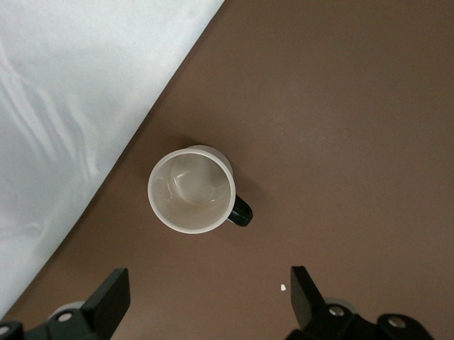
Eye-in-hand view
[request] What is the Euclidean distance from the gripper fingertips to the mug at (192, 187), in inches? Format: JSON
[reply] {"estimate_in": 8.6}
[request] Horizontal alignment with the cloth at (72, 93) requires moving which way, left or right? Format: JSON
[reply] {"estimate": "left"}
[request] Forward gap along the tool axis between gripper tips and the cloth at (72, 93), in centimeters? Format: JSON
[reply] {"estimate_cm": 21.8}
